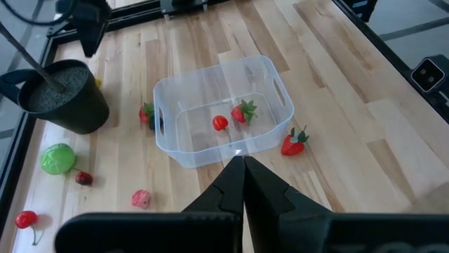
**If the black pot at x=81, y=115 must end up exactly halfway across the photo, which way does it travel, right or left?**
right

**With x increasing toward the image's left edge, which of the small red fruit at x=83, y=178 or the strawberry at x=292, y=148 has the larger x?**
the small red fruit

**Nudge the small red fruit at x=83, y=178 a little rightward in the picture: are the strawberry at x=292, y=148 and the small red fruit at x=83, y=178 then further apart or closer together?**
closer together

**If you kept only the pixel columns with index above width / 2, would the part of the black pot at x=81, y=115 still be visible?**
no

